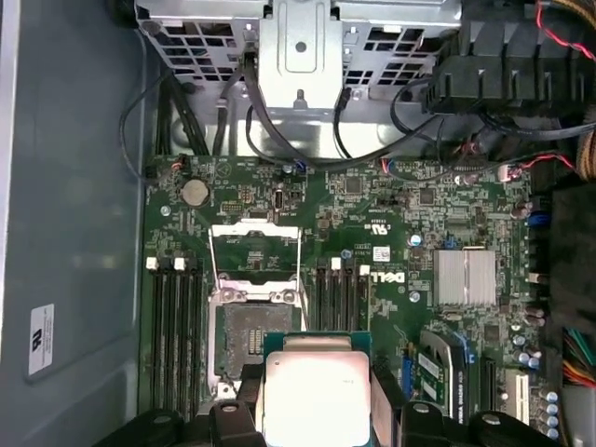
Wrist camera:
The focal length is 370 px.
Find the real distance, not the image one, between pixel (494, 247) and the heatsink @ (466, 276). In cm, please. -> 3.6cm
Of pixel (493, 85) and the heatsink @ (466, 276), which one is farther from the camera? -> the heatsink @ (466, 276)
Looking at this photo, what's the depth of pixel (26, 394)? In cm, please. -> 16.4cm
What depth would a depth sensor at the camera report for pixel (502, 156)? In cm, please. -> 29.3cm
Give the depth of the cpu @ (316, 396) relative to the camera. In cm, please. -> 14.6cm
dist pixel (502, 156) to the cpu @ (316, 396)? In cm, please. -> 24.8cm
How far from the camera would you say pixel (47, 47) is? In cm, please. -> 16.9cm
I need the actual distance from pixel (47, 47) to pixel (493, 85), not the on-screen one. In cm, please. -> 23.8cm
